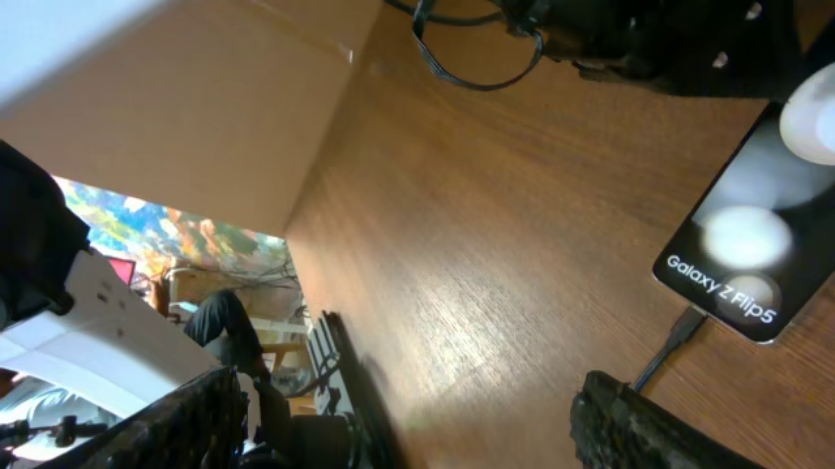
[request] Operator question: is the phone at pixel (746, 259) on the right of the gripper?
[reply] yes
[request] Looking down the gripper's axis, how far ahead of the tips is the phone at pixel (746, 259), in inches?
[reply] 4.9in
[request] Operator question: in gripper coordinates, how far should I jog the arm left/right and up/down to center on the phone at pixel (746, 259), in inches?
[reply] 6.9in to the right, then 1.3in down
